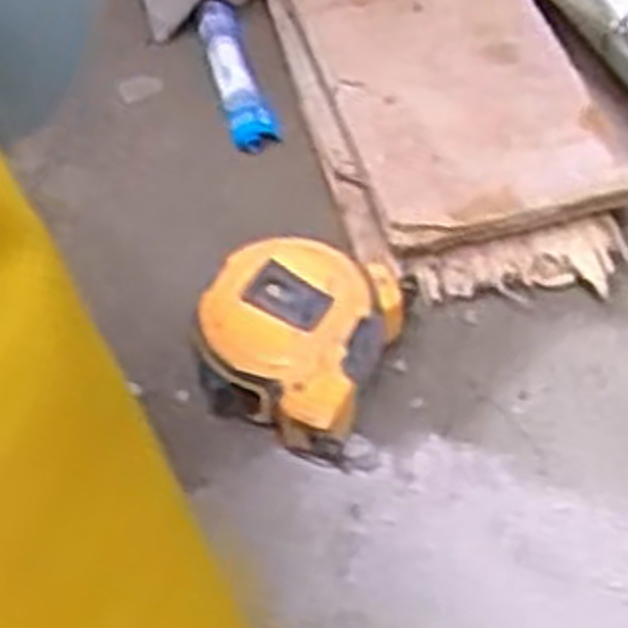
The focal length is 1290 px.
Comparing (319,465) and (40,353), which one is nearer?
(40,353)

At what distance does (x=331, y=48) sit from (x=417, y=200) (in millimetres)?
112

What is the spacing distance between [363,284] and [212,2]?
215mm

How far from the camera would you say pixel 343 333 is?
51.4 cm

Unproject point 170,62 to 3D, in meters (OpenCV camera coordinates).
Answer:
(-0.075, -0.131, 0.668)

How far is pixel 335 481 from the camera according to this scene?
52.1 cm

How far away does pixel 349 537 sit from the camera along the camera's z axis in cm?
51.0

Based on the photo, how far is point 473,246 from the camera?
22.56 inches

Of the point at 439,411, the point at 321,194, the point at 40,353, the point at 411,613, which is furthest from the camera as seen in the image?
the point at 321,194

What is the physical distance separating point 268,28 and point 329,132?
85mm

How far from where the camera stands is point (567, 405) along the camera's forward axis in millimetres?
555

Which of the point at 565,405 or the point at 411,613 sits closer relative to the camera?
the point at 411,613

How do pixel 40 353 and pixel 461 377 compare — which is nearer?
pixel 40 353

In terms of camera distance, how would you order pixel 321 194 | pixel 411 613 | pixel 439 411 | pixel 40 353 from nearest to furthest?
pixel 40 353
pixel 411 613
pixel 439 411
pixel 321 194

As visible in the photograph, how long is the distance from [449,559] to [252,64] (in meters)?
0.278

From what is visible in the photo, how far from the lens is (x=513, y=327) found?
57.4 cm

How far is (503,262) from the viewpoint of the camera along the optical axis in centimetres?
57.7

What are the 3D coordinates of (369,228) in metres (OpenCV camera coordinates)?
(0.025, -0.039, 0.583)

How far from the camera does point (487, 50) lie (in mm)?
624

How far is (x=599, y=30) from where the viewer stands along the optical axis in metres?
0.617

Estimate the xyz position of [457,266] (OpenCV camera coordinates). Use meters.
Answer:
(0.064, -0.021, 0.573)

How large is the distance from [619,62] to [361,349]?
0.701 ft

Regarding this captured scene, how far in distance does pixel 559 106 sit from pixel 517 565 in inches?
8.57
